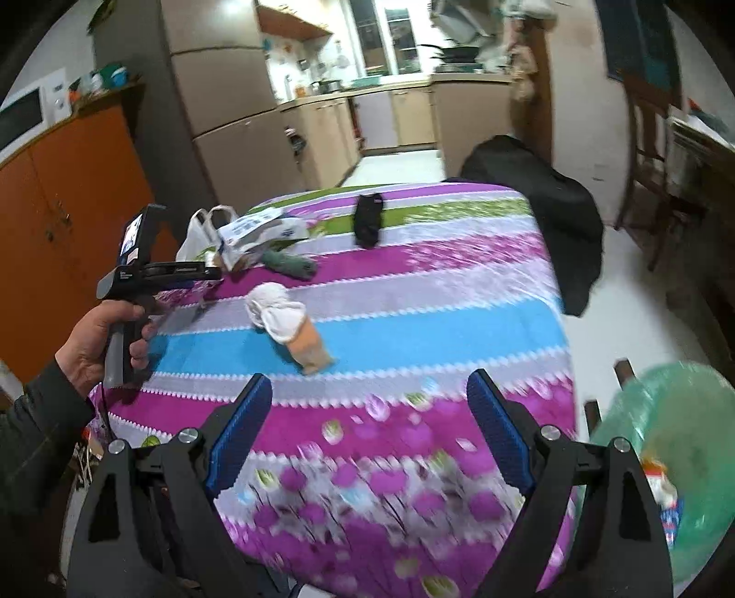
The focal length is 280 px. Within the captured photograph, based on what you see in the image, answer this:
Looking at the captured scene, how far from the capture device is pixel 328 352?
24.6 centimetres

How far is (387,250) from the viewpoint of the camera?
34.9 centimetres

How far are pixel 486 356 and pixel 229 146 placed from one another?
3.552ft

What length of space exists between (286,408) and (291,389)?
1.8 centimetres

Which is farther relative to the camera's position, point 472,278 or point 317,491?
point 472,278

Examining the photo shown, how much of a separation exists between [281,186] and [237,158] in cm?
32.0

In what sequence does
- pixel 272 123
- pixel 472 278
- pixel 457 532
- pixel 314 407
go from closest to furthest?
1. pixel 457 532
2. pixel 314 407
3. pixel 472 278
4. pixel 272 123

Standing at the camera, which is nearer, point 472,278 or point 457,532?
point 457,532

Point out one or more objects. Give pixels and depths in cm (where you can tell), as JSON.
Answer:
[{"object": "orange cabinet", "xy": [69, 194]}, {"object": "green trash bag", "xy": [675, 465]}, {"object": "black bag", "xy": [552, 202], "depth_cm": 88.2}]

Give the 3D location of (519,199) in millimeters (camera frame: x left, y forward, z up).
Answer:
(-250, 401, 175)

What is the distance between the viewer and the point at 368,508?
0.144m

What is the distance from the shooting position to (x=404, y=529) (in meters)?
0.130

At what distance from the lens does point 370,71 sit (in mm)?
2555

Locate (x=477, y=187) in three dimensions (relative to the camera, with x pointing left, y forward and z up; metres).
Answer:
(-0.195, 0.458, 0.214)

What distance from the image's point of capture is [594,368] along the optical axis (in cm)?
65.8

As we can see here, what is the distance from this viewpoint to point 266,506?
15.0cm

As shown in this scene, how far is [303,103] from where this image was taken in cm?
141.3

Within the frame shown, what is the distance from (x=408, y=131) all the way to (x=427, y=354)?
306.9cm
